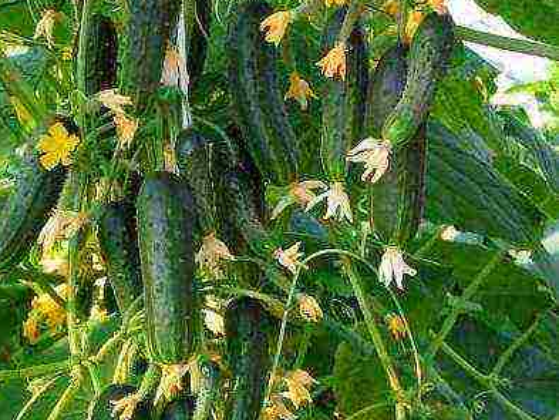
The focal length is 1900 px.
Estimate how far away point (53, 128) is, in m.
1.026
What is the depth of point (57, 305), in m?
1.218
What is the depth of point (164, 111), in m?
1.022
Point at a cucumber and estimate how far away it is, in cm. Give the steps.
Position in the image: (406, 160)
Edge pixels: (389, 49), (400, 247)
Span in the image = √((400 − 389)² + (247 − 49)²) = 198 px
True span ≈ 10.3 cm
Distance = focal length × true span / span in the image = 1900 × 10.3 / 198 = 98.8 cm
